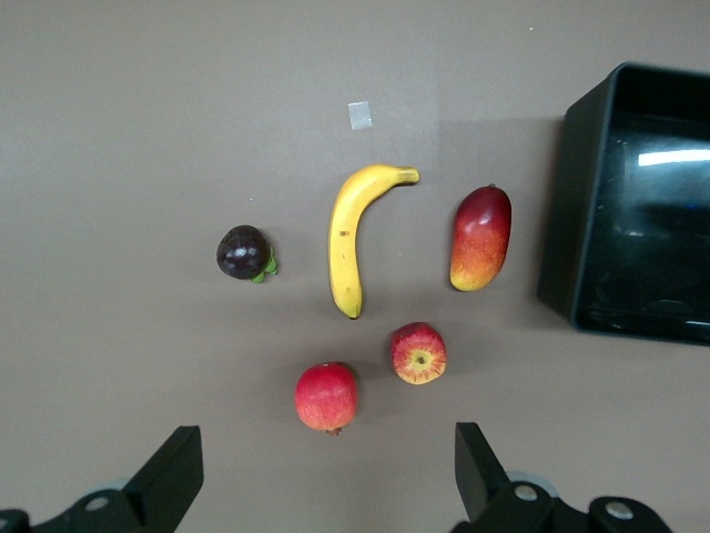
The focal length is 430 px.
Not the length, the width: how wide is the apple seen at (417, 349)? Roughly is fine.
6 cm
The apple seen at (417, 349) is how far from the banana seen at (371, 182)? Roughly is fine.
19 cm
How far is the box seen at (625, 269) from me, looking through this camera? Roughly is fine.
51 cm
